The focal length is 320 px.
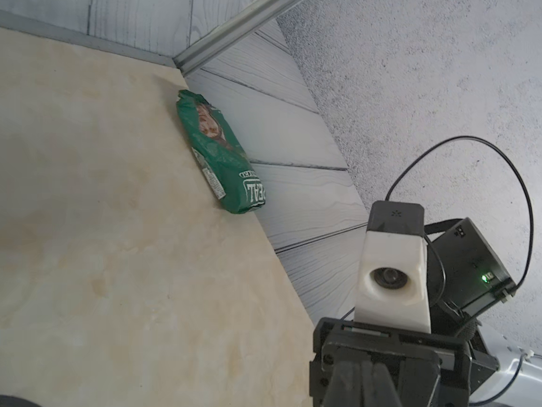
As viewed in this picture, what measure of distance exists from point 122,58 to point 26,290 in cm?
36.0

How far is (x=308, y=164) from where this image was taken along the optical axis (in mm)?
737

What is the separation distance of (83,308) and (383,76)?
2.308 ft

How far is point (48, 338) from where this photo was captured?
0.329 meters

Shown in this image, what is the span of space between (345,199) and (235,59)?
38.2 centimetres

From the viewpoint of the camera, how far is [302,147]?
737 mm

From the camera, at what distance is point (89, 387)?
0.338 m

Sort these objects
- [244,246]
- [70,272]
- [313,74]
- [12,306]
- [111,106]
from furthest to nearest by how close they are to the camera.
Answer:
[313,74] → [244,246] → [111,106] → [70,272] → [12,306]

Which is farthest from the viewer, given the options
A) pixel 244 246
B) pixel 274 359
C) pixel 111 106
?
pixel 244 246

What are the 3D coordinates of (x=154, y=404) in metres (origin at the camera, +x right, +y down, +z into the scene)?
(-0.113, 0.192, 0.377)

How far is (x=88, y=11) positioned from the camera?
48.7cm

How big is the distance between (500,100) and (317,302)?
0.615 m

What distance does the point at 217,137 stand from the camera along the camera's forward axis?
61.9 cm

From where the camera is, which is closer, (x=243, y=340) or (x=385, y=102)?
(x=243, y=340)

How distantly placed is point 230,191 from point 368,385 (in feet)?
1.738

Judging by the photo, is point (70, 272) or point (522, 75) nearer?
point (70, 272)

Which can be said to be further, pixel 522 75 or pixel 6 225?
pixel 522 75

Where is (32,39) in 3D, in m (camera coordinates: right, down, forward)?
(-0.267, -0.182, 0.441)

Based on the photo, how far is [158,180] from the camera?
51.4cm

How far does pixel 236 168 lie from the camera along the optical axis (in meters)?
0.610

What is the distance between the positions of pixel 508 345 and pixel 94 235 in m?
0.454

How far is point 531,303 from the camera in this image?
2.304 feet

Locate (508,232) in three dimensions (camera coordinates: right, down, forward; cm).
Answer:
(58.5, 7.0, 67.9)
